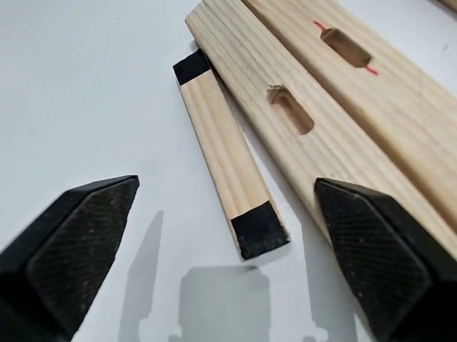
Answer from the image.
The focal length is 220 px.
### Point to the short black-tipped crossbar. Don't guess: give skip if it isn't shown.
(227, 164)

